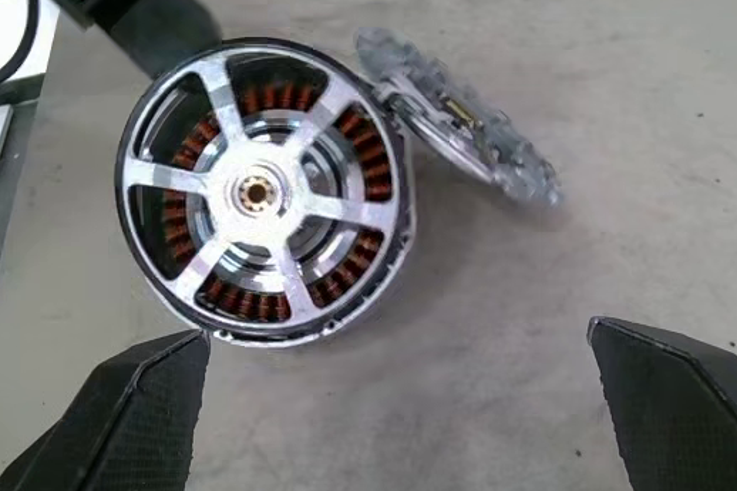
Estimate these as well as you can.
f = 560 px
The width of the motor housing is 81 mm.
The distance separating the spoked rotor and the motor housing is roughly 37 mm.
